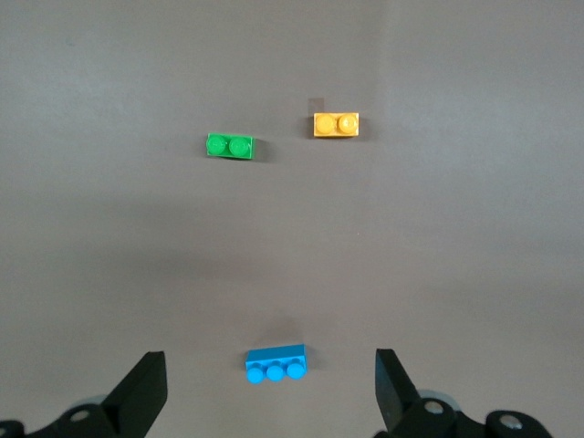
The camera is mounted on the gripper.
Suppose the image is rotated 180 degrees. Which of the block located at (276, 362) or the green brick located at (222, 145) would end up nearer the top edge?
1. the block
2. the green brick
1
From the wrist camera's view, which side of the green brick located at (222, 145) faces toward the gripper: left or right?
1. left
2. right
2
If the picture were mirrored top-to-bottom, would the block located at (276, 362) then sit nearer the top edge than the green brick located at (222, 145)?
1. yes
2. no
1
